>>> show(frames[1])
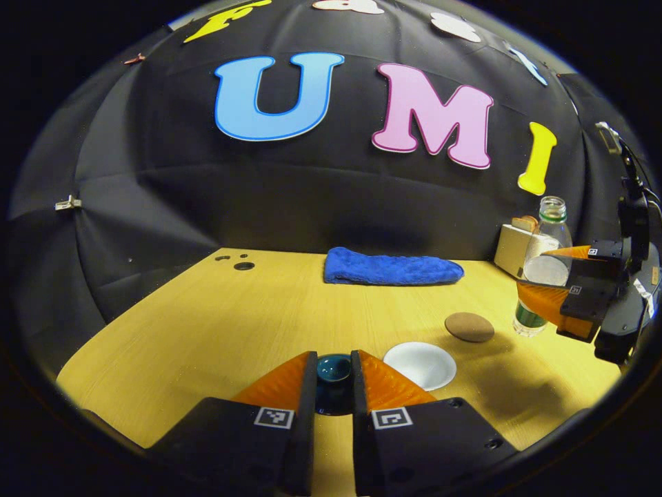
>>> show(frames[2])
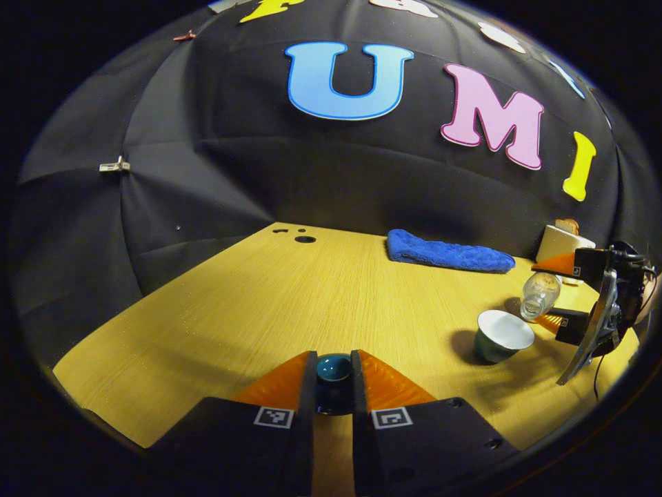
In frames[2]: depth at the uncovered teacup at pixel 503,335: 7.1 in
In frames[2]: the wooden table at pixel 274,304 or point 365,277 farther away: point 365,277
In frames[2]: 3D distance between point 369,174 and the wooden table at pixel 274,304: 17.0 in
